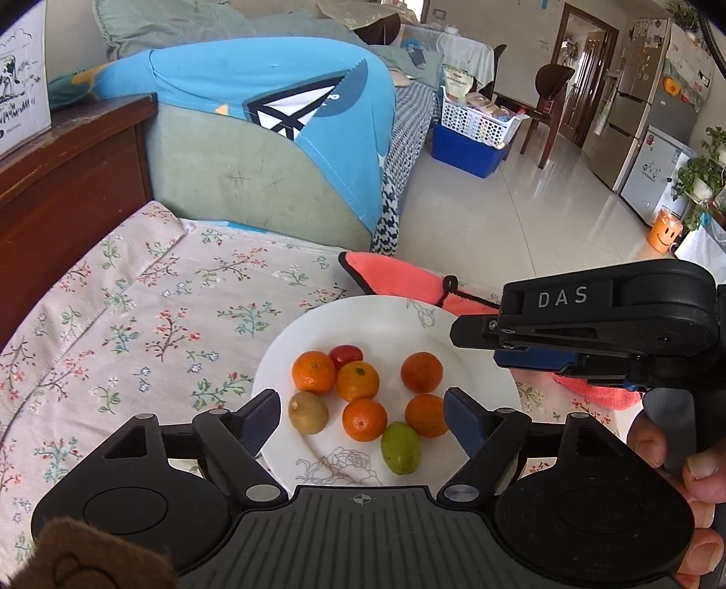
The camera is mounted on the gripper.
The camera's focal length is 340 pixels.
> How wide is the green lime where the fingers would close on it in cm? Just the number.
2.5
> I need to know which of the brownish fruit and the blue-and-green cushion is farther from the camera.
blue-and-green cushion
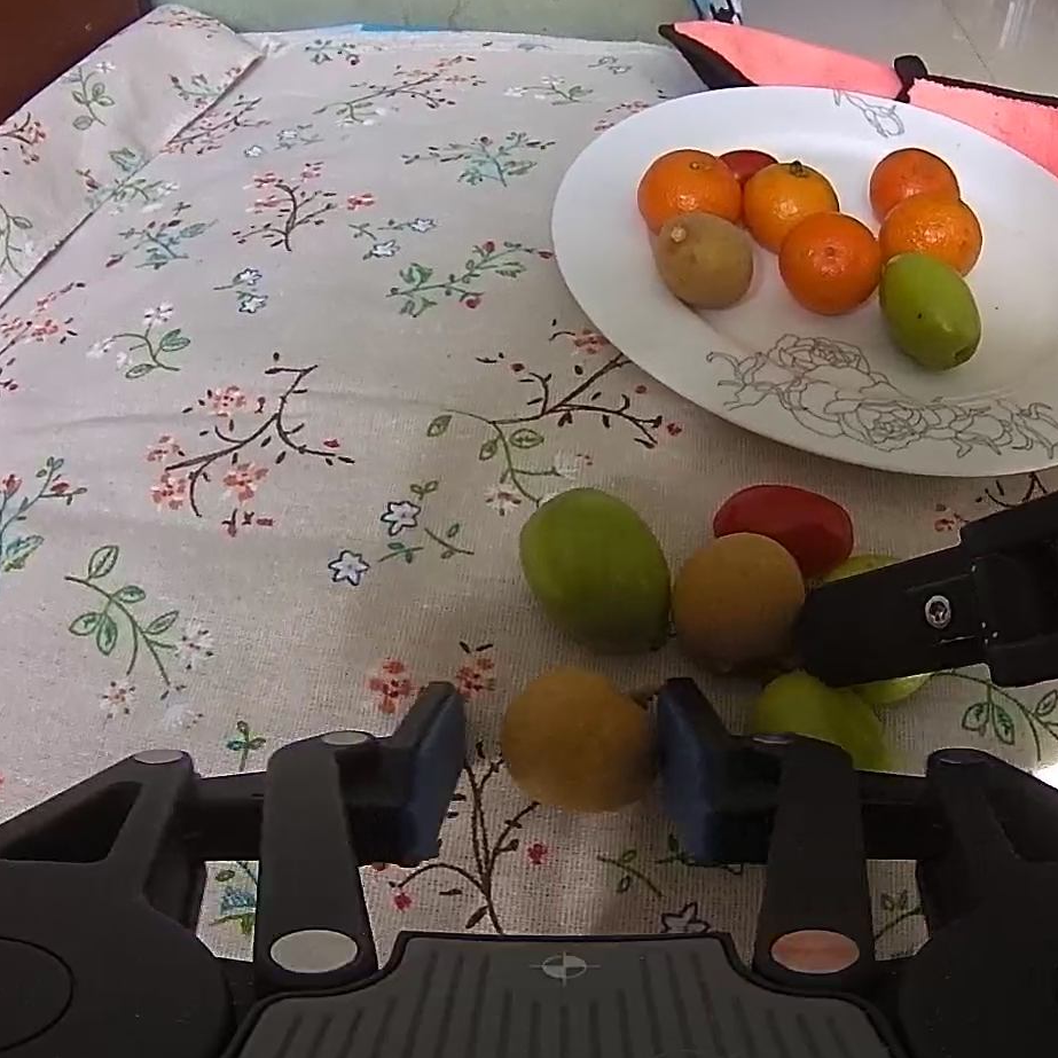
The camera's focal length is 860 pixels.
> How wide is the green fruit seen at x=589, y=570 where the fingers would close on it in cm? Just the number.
2.6
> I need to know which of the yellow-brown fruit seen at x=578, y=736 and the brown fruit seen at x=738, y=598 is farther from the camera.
brown fruit
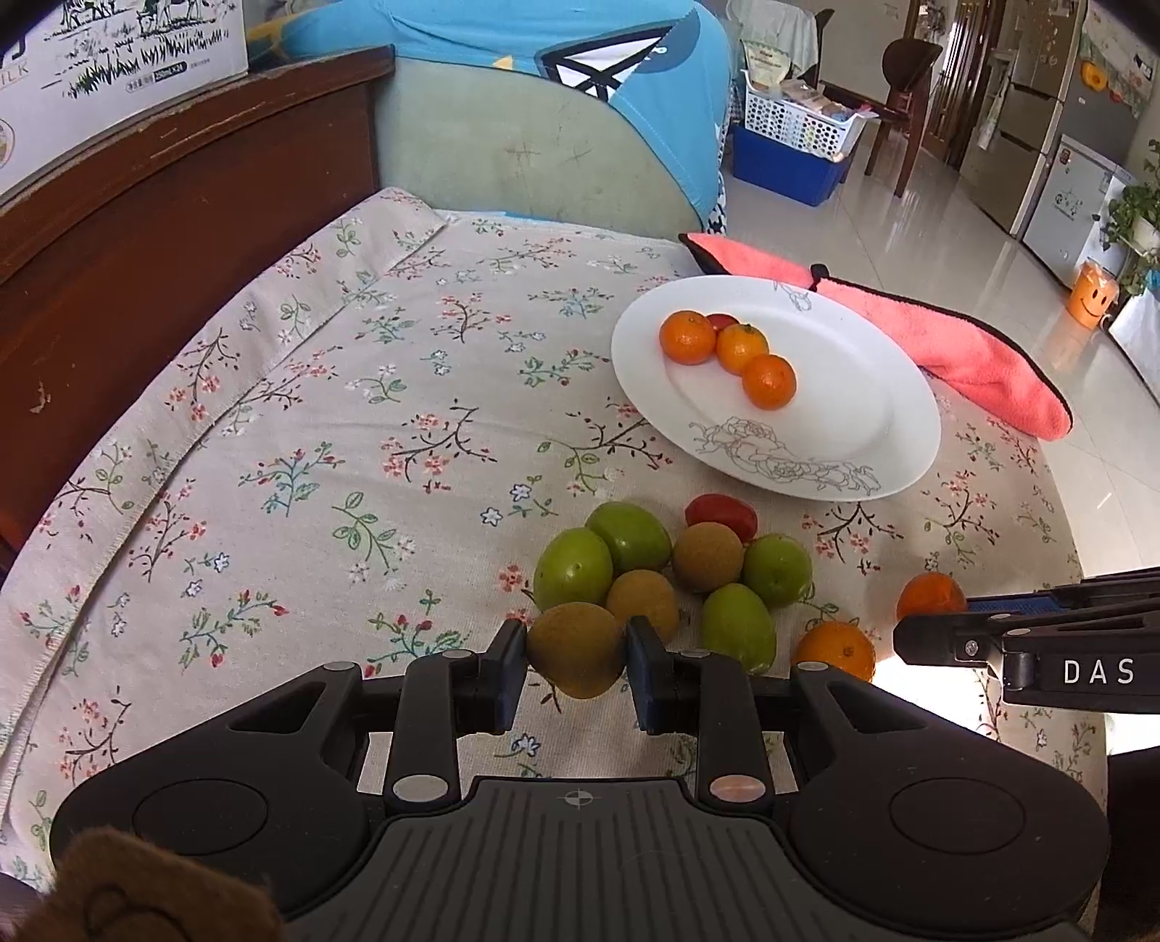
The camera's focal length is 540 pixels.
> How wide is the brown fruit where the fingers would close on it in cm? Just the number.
2.7
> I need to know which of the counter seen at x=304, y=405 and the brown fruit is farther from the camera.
counter
